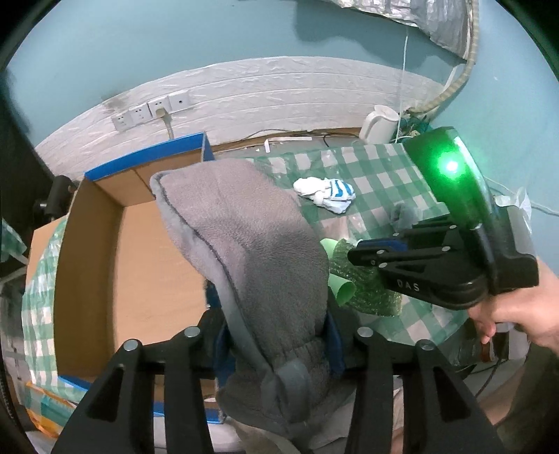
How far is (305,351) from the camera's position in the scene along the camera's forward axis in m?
0.08

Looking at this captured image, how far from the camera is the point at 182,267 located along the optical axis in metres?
0.28

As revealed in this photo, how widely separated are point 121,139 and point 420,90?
1.44 m

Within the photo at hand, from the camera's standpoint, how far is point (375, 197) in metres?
0.36

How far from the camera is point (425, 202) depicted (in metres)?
0.37

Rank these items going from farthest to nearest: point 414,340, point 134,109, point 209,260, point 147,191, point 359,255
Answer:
point 134,109 → point 147,191 → point 414,340 → point 359,255 → point 209,260

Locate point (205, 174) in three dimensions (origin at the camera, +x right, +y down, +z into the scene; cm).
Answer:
(-4.8, -4.0, 13.1)

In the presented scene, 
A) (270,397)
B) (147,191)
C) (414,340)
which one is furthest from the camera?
(147,191)

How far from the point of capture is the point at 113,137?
0.62 m

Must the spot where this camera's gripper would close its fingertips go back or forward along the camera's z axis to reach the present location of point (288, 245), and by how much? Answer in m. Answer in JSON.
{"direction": "back", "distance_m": 0.025}

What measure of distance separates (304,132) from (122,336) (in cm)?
100.9

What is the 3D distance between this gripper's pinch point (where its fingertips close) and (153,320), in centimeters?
22.3

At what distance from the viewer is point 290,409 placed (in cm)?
6.8

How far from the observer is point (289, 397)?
2.73 inches

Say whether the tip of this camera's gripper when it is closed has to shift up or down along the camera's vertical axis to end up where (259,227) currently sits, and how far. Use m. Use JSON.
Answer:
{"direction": "up", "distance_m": 0.039}

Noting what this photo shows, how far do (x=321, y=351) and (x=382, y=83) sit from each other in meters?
1.08

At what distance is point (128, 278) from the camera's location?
26.8 cm

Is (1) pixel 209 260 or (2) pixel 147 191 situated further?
(2) pixel 147 191

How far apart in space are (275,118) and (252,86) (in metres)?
0.19

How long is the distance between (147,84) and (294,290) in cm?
83.7

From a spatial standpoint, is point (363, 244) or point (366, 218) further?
point (366, 218)

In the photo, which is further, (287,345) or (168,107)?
(168,107)

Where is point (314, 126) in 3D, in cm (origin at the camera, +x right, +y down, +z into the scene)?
(17.2, -51.0, 90.8)

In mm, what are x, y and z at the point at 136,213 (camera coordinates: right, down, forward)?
(-249, -38, 316)

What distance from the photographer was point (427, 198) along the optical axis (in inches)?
14.79

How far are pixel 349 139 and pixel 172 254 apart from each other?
3.253ft

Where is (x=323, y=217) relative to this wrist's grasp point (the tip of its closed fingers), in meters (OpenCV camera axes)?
(0.073, -0.064, 0.203)
